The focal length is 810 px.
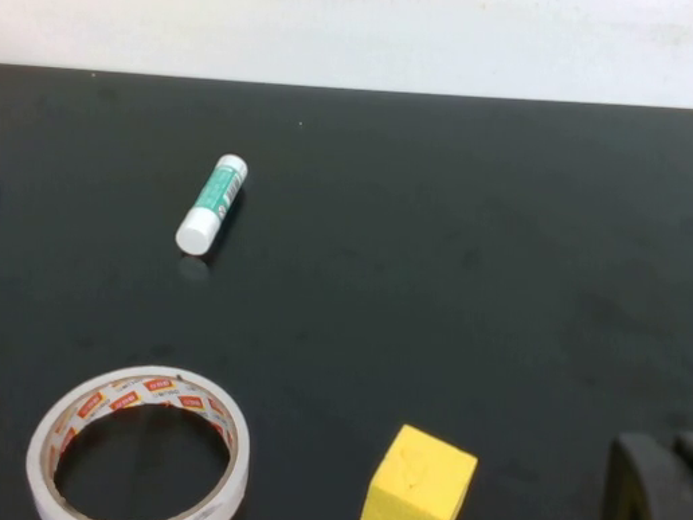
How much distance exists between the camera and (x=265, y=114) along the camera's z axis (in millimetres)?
614

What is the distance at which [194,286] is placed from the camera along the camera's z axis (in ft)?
1.526

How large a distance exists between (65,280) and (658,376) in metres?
0.335

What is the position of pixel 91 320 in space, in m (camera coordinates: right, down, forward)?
(-0.138, 0.033, 0.438)

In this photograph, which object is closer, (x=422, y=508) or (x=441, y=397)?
(x=422, y=508)

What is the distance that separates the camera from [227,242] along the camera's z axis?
0.498 metres

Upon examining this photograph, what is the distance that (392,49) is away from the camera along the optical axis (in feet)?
2.182

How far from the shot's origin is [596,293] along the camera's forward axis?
500mm

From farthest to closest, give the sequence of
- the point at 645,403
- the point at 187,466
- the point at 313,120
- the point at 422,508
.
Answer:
1. the point at 313,120
2. the point at 645,403
3. the point at 187,466
4. the point at 422,508

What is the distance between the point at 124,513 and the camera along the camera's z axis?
0.350 metres

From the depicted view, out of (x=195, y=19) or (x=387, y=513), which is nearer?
(x=387, y=513)

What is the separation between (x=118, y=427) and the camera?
382mm

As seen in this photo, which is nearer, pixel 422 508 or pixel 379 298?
pixel 422 508

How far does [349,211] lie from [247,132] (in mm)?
113

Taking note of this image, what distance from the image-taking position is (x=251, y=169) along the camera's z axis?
0.559 metres

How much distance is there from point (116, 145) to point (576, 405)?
0.347 m

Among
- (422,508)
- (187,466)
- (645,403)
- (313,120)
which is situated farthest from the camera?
(313,120)

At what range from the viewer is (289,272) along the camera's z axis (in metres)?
0.484

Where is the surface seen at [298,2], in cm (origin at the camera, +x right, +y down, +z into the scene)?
(-3.7, -20.1, 63.6)

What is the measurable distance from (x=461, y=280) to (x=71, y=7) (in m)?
0.374

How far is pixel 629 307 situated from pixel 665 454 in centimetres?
41.0

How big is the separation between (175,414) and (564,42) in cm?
45.8

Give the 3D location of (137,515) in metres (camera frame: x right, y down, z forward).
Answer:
(-0.090, 0.110, 0.350)
